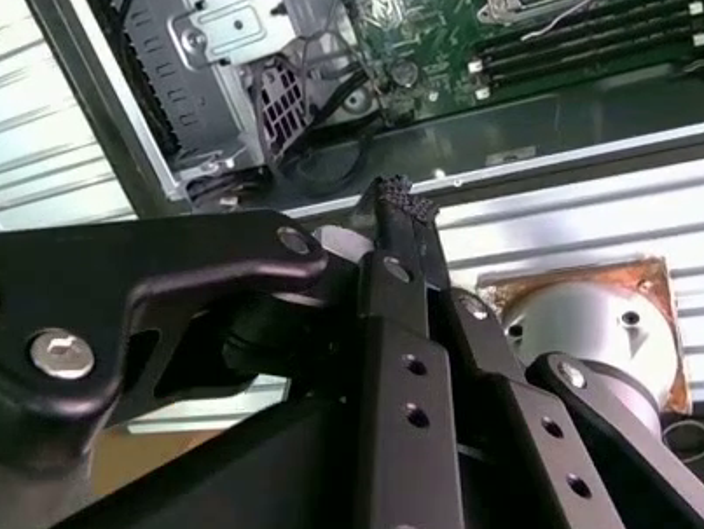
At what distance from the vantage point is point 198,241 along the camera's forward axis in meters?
0.103

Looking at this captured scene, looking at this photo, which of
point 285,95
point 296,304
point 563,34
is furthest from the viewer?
point 285,95

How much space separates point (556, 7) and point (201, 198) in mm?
275

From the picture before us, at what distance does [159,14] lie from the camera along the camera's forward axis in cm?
46.8

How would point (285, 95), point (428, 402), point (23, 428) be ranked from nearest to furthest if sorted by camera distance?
point (23, 428)
point (428, 402)
point (285, 95)

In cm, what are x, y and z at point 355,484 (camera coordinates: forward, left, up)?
(7.3, 0.0, -2.3)

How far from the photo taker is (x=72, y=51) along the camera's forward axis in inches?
16.54

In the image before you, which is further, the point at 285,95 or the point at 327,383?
the point at 285,95

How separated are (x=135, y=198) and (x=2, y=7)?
302 millimetres

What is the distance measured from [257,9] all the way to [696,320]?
1.417 feet

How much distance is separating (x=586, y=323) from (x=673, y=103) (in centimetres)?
19.5

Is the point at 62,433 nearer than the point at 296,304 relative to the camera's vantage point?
Yes

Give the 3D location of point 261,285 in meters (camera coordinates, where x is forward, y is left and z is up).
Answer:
(0.106, 0.014, -0.003)

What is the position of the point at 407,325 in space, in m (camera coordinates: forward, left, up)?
(0.110, -0.009, -0.010)

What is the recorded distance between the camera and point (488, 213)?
58.8cm

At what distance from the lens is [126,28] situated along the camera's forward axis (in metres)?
0.479

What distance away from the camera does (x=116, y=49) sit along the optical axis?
1.613ft

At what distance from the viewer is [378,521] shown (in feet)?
0.221

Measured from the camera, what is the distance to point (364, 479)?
0.240 ft

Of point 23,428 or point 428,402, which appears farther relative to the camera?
point 428,402

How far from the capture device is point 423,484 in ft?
0.247

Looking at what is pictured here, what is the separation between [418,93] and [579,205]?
159 millimetres

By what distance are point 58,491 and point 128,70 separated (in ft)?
1.557
